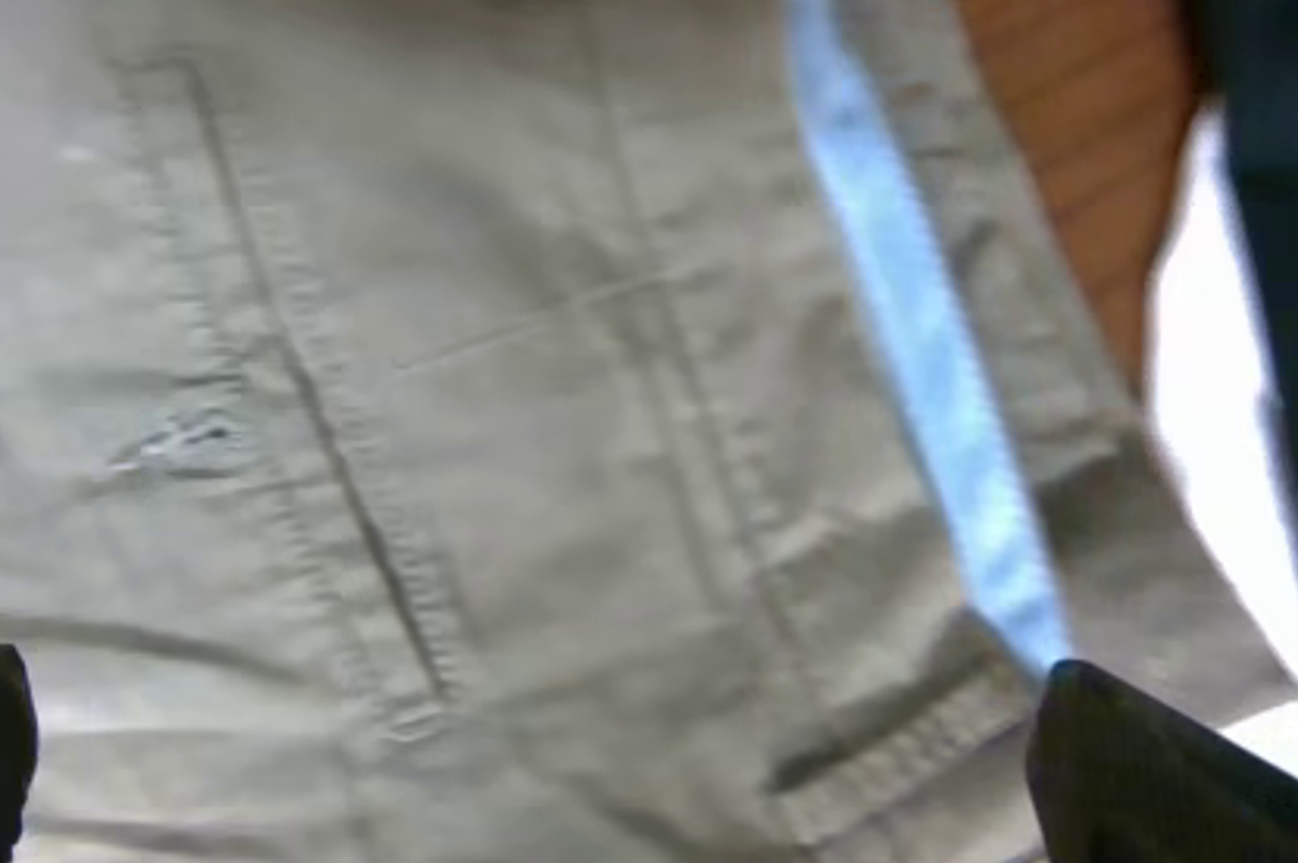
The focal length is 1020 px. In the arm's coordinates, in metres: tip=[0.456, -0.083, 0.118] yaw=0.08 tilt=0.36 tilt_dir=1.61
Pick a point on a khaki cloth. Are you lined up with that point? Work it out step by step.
Khaki cloth: pixel (198, 292)
Where the gripper would land: (525, 487)
Gap right in the picture ≈ -0.069 m
Gap up in the picture ≈ 0.042 m
Picture right, in the arm's axes = (cos(yaw), sin(yaw)) = (cos(0.08), sin(0.08)) = (0.997, 0.080)
Picture up, in the arm's axes = (-sin(yaw), cos(yaw)) = (-0.080, 0.997)
Move = gap right × picture right + gap up × picture up = -0.069 × (0.997, 0.080) + 0.042 × (-0.080, 0.997) = (-0.072, 0.036) m
Goal = tip + move = (0.456, -0.083) + (-0.072, 0.036) = (0.384, -0.047) m
Length of the move = √((-0.072)² + 0.036²) = 0.080 m
Lined up (within 0.02 m)? 0.080 ≥ 0.02, so no
